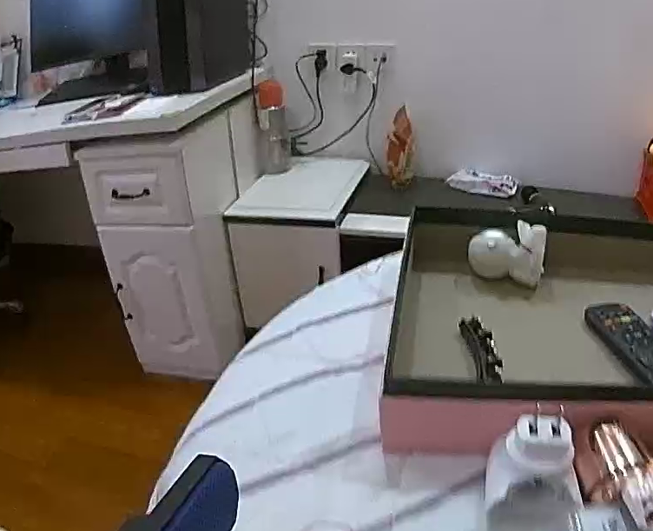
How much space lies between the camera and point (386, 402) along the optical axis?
11.64 inches

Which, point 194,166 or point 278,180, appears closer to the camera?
point 194,166

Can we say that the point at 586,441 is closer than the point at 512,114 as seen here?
Yes

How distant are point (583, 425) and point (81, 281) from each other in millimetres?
2064

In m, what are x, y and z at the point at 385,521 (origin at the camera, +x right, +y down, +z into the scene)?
(0.027, 0.139, 0.268)

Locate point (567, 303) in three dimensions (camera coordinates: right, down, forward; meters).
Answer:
(0.206, 0.032, 0.426)

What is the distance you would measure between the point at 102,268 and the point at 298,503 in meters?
1.994

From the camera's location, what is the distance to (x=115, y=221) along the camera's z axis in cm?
123.9

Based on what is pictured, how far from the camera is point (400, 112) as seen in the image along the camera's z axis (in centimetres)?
139.6

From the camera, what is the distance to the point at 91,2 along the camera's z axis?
1.387 meters

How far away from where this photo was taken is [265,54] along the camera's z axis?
1505mm

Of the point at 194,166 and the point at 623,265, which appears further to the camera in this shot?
the point at 194,166

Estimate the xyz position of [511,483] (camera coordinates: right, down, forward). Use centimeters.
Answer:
(9.3, 11.4, 25.0)

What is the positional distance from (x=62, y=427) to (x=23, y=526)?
12.97 inches

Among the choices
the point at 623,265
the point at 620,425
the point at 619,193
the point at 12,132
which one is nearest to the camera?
the point at 620,425

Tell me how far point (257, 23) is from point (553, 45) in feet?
2.757

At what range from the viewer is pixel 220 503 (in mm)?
103

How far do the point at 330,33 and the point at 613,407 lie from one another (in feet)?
4.538

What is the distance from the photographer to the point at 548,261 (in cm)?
47.5

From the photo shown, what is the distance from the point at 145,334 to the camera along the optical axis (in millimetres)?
1417

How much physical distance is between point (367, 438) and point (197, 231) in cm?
97.9

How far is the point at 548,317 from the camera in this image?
0.412m

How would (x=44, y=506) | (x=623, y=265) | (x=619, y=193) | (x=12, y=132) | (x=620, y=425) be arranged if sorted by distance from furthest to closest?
(x=619, y=193) → (x=12, y=132) → (x=44, y=506) → (x=623, y=265) → (x=620, y=425)
